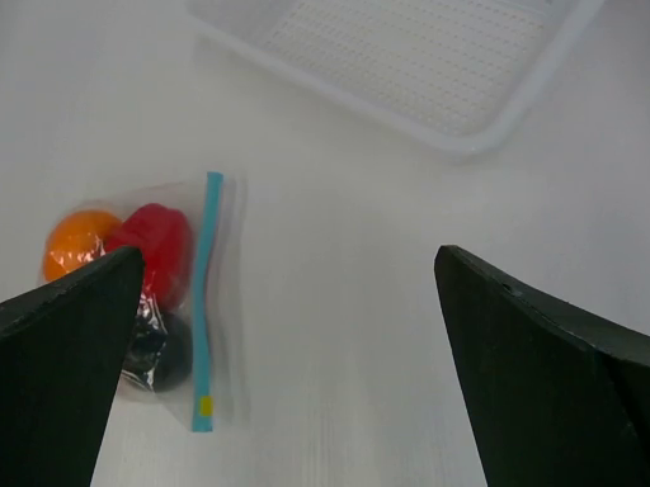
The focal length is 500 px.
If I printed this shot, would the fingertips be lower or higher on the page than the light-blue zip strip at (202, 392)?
Higher.
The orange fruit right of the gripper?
No.
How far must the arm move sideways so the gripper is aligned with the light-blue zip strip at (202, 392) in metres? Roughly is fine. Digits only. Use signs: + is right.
-0.07
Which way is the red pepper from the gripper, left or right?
left
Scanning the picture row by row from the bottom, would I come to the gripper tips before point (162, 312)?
No.
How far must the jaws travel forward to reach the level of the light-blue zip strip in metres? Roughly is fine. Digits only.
0.05
